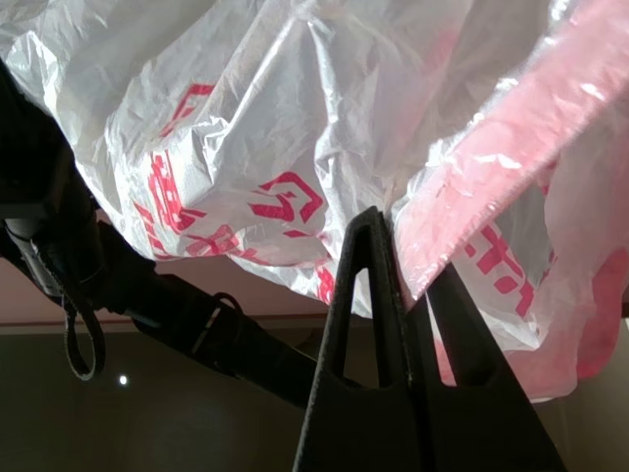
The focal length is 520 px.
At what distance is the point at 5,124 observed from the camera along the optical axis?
318mm

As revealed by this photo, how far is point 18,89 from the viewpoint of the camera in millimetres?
308

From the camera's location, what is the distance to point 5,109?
1.024 ft

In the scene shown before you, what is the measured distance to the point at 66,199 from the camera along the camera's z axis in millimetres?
362

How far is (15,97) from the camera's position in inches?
12.26

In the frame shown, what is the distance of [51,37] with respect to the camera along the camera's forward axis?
9.55 inches
